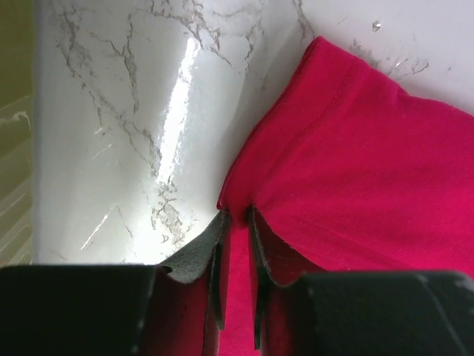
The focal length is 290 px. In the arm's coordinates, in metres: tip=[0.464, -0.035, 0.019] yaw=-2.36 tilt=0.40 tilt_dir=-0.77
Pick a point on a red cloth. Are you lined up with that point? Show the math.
Red cloth: at (356, 167)
Where the gripper would land: (237, 212)
Gap right in the picture ≈ 0.056 m
Gap up in the picture ≈ 0.026 m
Picture right, in the arm's axes = (cos(yaw), sin(yaw)) = (cos(-2.36), sin(-2.36)) = (-0.710, -0.704)
Picture up, in the arm's axes = (-sin(yaw), cos(yaw)) = (0.704, -0.710)
Move = gap right * picture right + gap up * picture up = 0.056 * (-0.710, -0.704) + 0.026 * (0.704, -0.710) = (-0.021, -0.058) m
Target = tip + move = (0.464, -0.035) + (-0.021, -0.058) = (0.443, -0.093) m
Distance to move = sqrt((-0.021)^2 + (-0.058)^2) = 0.062 m
Lined up (within 0.02 m)? 0.062 >= 0.02, so no
